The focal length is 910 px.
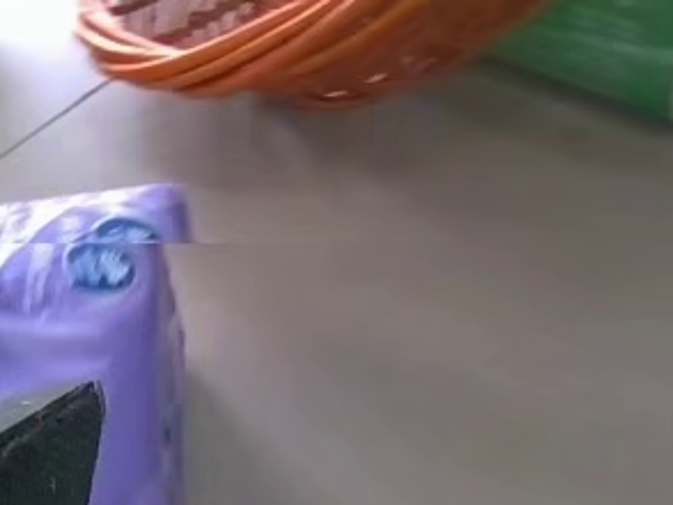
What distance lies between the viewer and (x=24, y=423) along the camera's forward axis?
0.079 metres

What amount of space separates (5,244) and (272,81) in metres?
0.115

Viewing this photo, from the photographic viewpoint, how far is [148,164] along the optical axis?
0.346 meters

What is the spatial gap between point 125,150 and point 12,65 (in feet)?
0.331

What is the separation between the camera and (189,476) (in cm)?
22.6

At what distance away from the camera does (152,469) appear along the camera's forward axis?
0.167 m

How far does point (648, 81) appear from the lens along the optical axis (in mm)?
325

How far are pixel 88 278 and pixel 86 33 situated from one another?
172mm

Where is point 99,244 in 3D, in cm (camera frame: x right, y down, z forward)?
(-5.3, -0.2, 20.6)

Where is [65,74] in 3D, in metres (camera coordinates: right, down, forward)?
(-0.119, -0.077, 0.407)

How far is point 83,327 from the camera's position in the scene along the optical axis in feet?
0.616

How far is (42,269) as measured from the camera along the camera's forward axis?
0.657 ft

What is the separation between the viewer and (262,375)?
10.00 inches

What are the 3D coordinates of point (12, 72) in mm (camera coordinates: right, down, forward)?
(-144, -80, 412)

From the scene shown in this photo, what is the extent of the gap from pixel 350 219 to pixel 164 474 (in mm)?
154

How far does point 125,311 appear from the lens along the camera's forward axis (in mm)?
191

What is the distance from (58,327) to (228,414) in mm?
68

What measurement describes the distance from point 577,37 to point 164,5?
0.163 m
